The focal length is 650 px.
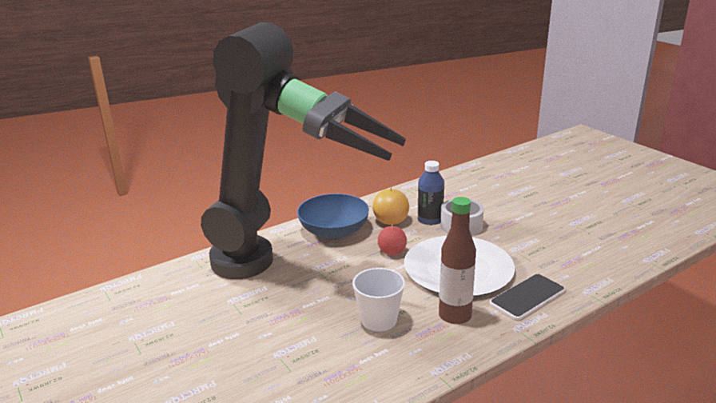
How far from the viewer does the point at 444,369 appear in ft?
3.430

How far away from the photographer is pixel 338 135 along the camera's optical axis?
1.086 metres

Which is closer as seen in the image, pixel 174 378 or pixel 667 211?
pixel 174 378

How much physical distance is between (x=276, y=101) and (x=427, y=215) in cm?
49.0

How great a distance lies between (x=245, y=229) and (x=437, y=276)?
38.5 cm

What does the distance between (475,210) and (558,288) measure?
300mm

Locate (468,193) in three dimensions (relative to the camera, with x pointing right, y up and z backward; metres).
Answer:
(0.273, 0.019, -1.596)

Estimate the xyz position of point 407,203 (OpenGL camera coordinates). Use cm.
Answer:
(10.9, -0.4, -144.1)

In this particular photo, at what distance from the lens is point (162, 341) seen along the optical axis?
1.122 meters

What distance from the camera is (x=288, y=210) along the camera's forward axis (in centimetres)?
295.2

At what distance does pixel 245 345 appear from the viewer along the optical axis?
3.640 feet

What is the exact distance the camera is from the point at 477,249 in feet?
4.428

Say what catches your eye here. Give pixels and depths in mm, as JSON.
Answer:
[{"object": "bottle", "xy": [430, 195], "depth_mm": 1427}, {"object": "phone", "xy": [527, 297], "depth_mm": 1199}, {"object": "cup", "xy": [379, 307], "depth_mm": 1097}]

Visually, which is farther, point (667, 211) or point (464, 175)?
point (464, 175)

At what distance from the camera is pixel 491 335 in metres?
1.117

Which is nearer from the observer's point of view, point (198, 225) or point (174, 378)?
point (174, 378)

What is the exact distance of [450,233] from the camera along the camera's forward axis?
1.088 m

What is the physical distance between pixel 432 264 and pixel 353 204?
10.52 inches
